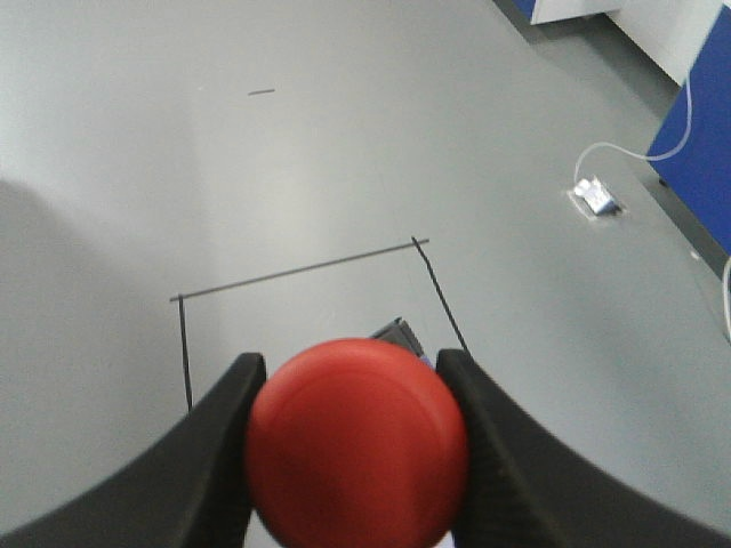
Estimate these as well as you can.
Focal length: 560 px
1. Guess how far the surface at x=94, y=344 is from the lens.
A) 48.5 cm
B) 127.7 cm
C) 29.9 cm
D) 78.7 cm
B) 127.7 cm
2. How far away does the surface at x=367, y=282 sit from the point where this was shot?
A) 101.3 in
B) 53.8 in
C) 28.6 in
B) 53.8 in
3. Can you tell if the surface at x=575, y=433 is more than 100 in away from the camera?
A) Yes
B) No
B) No
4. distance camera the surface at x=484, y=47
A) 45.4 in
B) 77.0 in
B) 77.0 in
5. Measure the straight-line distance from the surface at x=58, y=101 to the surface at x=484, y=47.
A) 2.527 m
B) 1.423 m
B) 1.423 m
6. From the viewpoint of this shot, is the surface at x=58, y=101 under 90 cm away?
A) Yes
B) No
B) No
